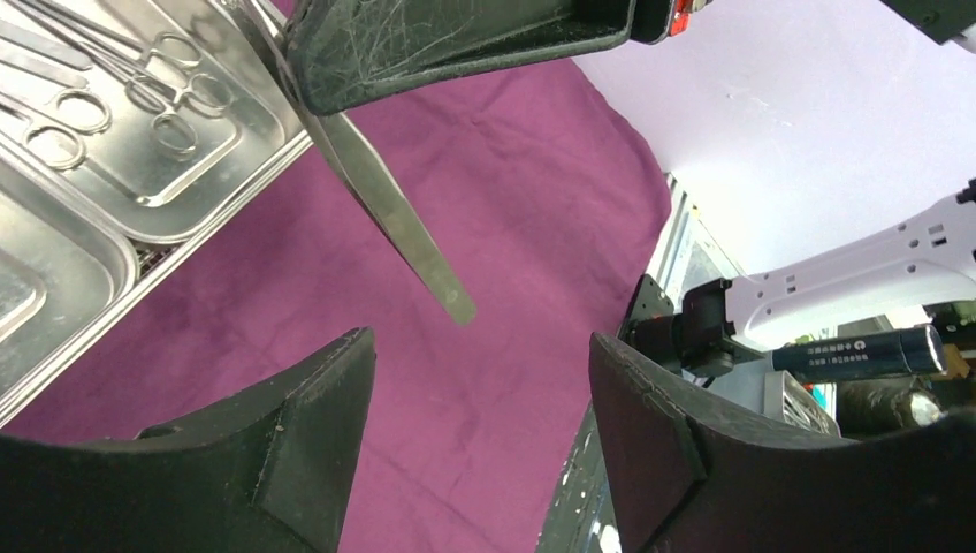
* **the cloth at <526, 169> horizontal side vs hand:** Right
* **the cloth forward distance from tips along the tool axis:** 37 centimeters
* **the tray at <157, 190> L/R of the fingertips:** Left
* **remaining end effector advance to the tray at <157, 190>:** 17 centimeters
